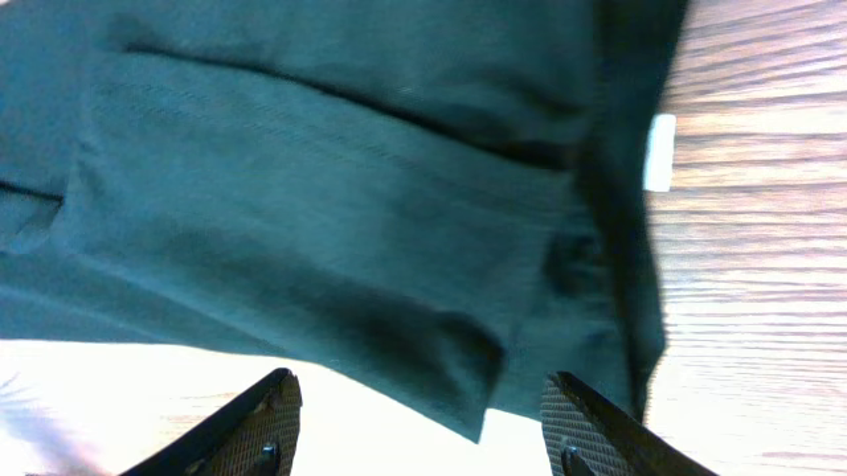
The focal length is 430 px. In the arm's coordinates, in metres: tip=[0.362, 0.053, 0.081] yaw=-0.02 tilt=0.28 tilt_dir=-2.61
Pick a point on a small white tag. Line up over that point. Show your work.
Small white tag: pixel (663, 130)
Going straight down, the gripper lands at: (471, 219)
Error right in the picture ≈ 0.057 m
Error up in the picture ≈ 0.036 m
Picture right, in the arm's axes = (cos(yaw), sin(yaw)) = (cos(-0.02), sin(-0.02)) = (1.000, -0.020)
Picture up, in the arm's axes = (-sin(yaw), cos(yaw)) = (0.020, 1.000)
Move = error right × picture right + error up × picture up = 0.057 × (1.000, -0.020) + 0.036 × (0.020, 1.000) = (0.058, 0.035) m
New position = tip + move = (0.362, 0.053) + (0.058, 0.035) = (0.420, 0.088) m
Distance to move = √(0.058² + 0.035²) = 0.068 m
Lined up to begin with (within 0.02 m)? 0.068 ≥ 0.02, so no
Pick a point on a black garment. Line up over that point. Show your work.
Black garment: pixel (319, 180)
Going straight down, the gripper lands at: (471, 219)
Error right in the picture ≈ -0.060 m
Error up in the picture ≈ 0.008 m
Picture right, in the arm's axes = (cos(yaw), sin(yaw)) = (cos(-0.02), sin(-0.02)) = (1.000, -0.020)
Picture up, in the arm's axes = (-sin(yaw), cos(yaw)) = (0.020, 1.000)
Move = error right × picture right + error up × picture up = -0.060 × (1.000, -0.020) + 0.008 × (0.020, 1.000) = (-0.060, 0.009) m
New position = tip + move = (0.362, 0.053) + (-0.060, 0.009) = (0.302, 0.062) m
Distance to move = √((-0.060)² + 0.009²) = 0.061 m
Lined up to begin with (within 0.02 m)? 0.061 ≥ 0.02, so no
